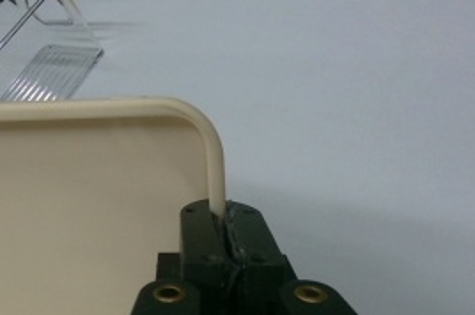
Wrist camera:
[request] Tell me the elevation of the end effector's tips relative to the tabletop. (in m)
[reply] Roughly 0.089 meters.
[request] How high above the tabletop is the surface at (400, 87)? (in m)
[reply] Roughly 0.000 meters.
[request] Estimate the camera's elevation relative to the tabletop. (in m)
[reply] Roughly 0.186 meters.
